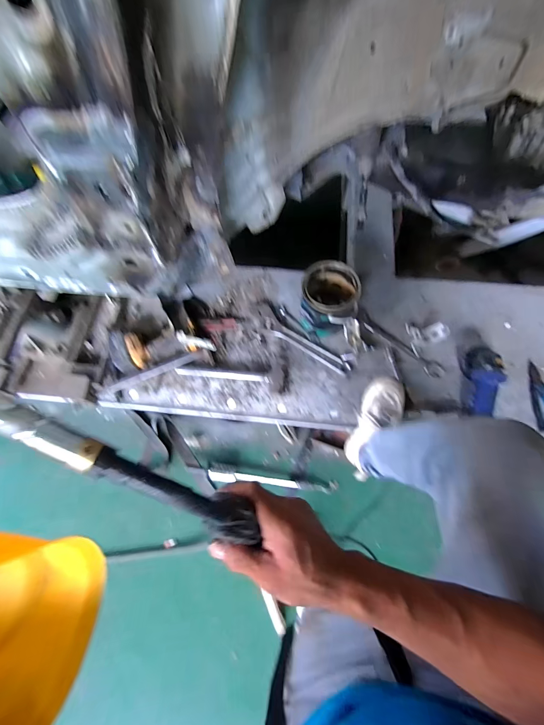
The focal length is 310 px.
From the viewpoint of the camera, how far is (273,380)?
873 millimetres

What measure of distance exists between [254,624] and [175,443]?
2.526 feet

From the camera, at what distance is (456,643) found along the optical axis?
0.255 metres

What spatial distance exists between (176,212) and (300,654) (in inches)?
31.26

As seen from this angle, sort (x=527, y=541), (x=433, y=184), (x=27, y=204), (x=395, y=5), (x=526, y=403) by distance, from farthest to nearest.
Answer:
(x=526, y=403)
(x=433, y=184)
(x=27, y=204)
(x=395, y=5)
(x=527, y=541)

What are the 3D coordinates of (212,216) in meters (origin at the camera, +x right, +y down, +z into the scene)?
(-0.095, -0.234, 0.493)

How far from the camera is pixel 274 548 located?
0.896 feet

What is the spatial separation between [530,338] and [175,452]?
136.9cm

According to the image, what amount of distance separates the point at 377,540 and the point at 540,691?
1.071 meters

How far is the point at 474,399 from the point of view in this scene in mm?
814

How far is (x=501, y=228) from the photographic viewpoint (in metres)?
1.343

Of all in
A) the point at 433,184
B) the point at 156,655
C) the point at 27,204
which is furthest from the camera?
the point at 156,655

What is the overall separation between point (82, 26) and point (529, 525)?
0.653m

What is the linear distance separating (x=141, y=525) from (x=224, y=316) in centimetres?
99.3

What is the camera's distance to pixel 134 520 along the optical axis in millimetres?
1322

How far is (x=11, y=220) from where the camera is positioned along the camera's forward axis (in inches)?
21.06

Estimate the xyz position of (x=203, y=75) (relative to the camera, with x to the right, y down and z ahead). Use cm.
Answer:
(-7.3, -30.7, 32.8)

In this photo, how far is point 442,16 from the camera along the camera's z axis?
427 mm

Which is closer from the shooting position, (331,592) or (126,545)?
(331,592)

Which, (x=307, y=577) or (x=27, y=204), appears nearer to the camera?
(x=307, y=577)

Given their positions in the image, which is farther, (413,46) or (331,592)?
(413,46)

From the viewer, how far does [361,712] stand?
0.342 meters

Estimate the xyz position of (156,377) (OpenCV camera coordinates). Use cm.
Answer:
(-34.7, 4.4, 92.0)
